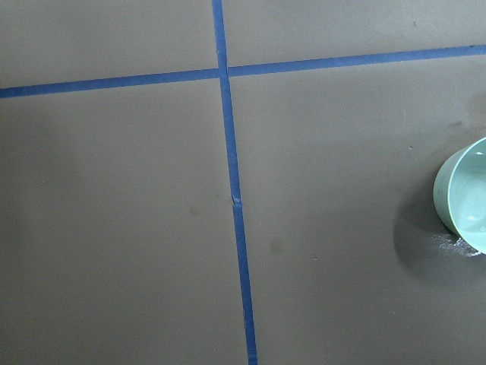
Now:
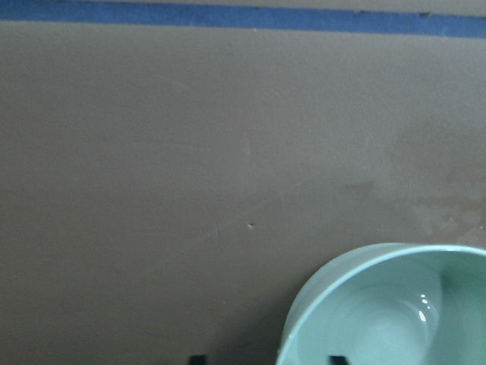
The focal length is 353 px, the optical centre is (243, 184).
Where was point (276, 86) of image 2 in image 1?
[414, 84]
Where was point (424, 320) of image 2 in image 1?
out of view
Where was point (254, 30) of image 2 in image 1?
[402, 61]
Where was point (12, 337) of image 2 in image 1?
[308, 213]
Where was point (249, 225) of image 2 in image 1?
[409, 147]
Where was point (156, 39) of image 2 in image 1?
[361, 71]
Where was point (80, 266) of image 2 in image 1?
[336, 175]
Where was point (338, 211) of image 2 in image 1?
[447, 136]
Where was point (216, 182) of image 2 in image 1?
[393, 129]
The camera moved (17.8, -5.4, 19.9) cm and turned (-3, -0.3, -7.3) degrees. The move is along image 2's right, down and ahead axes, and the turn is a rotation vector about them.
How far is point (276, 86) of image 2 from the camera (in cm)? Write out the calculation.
In image 1: (414, 84)
Lens distortion: small
With the camera's turn undone = (414, 84) rotated by (3, 0.3, 7.3) degrees = (432, 87)
Parallax in x = 432 − 276 = 156 px
Pixels from centre = 432 − 243 = 189 px
Depth = (focal length × move right − pixels from centre × move ahead) / parallax = (353 × 17.8 − 189 × 19.9) / 156 = (6283.4 − 3761.1) / 156 = 2522.3 / 156 = 16.2 cm
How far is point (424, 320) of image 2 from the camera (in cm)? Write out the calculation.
In image 1: out of view, so can't triangulate
Depth ≈ 16.9 cm
